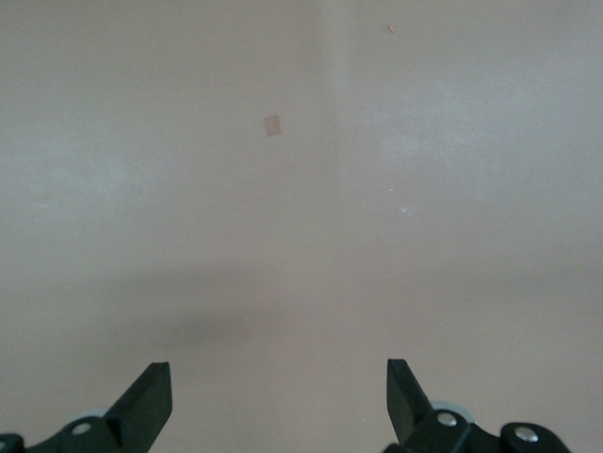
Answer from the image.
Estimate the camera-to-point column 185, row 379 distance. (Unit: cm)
61.2 centimetres.
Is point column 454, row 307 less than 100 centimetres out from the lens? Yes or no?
Yes.
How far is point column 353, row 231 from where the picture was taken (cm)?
58.6 centimetres.
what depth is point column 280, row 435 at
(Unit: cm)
62.2 centimetres.
